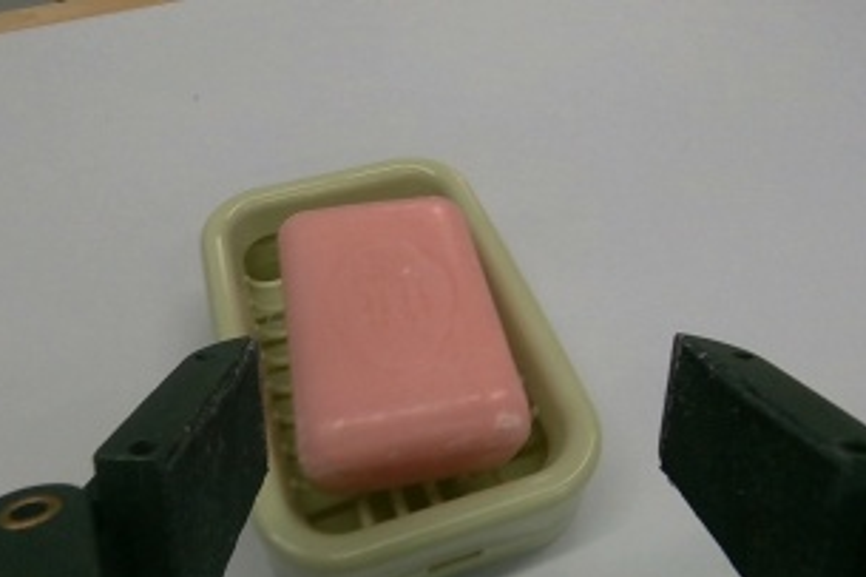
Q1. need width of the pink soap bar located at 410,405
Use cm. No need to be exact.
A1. Looks like 5 cm.

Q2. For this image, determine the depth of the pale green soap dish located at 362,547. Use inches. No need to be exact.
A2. Somewhere near 5 in.

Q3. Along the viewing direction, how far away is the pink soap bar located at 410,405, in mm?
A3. 138 mm.

